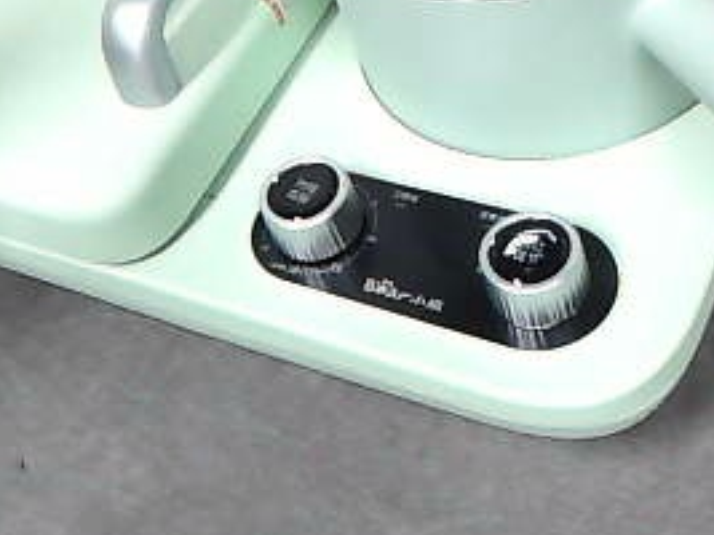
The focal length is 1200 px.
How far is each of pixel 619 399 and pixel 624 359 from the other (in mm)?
13

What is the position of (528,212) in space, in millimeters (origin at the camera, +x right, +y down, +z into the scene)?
(59, -19, 416)

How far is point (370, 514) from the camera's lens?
0.43 meters

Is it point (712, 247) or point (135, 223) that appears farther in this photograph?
point (135, 223)

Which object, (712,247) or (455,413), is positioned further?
(455,413)

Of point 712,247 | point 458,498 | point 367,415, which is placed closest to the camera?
point 712,247

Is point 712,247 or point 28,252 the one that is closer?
point 712,247

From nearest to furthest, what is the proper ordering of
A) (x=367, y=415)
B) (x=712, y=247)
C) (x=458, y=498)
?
(x=712, y=247)
(x=458, y=498)
(x=367, y=415)

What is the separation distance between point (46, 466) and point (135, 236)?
102 mm

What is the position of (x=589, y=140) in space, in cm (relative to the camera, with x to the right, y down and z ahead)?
(8.1, -4.4, 41.8)

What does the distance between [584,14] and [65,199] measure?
196mm

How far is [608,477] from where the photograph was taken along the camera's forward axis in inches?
16.24

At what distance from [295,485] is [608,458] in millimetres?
111

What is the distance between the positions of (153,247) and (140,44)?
7.5 cm

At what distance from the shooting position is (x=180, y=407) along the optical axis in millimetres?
472

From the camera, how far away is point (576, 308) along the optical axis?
0.39 m

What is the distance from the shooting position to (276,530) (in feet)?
1.42

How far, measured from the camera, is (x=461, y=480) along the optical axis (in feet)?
1.40

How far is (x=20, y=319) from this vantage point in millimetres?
520

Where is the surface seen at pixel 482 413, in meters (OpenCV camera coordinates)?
(0.041, 0.047, 0.397)

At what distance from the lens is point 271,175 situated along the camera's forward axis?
1.410 feet

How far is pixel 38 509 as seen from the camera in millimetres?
463

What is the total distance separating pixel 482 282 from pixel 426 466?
0.242 feet
